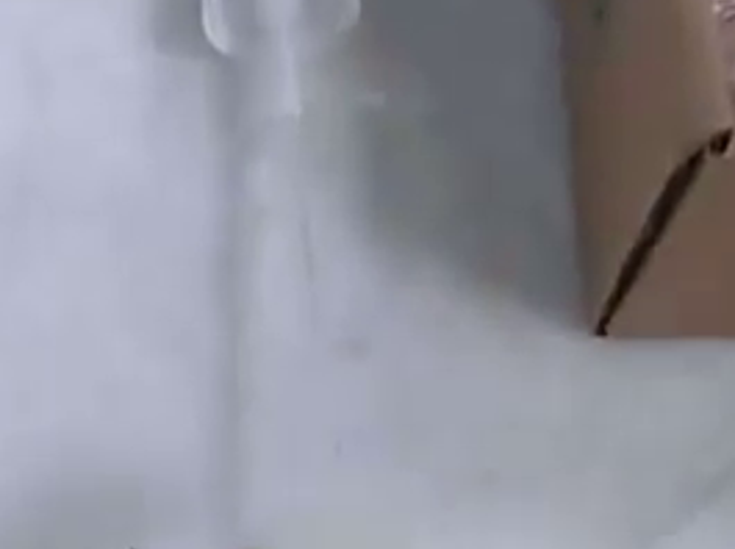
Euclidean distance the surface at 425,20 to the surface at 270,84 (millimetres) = 26
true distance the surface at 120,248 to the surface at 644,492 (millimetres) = 79
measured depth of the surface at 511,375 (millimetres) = 177
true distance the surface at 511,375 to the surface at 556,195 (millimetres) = 28
